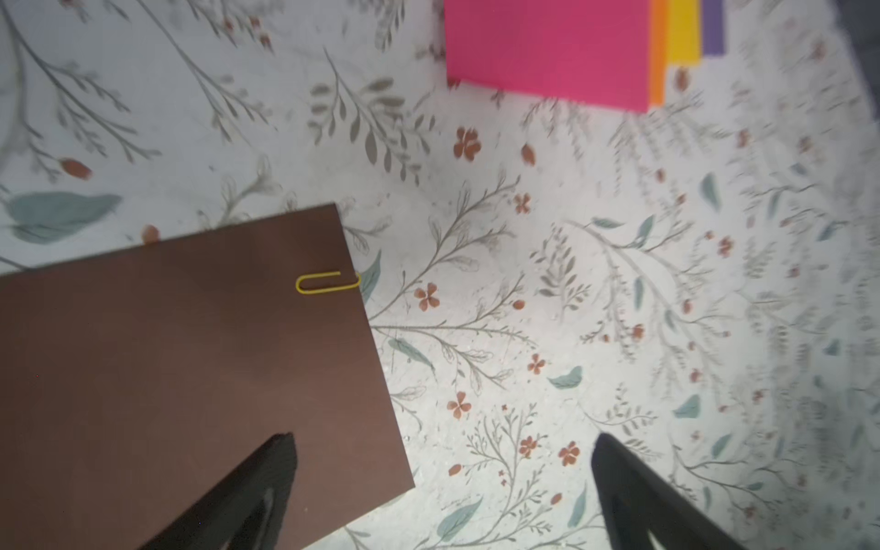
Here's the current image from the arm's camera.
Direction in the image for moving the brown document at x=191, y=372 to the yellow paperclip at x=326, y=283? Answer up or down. up
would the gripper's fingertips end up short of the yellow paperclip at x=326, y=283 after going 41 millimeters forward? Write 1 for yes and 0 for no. 1
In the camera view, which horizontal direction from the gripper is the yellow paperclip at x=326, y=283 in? left
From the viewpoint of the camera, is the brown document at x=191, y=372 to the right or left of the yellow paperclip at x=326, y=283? left
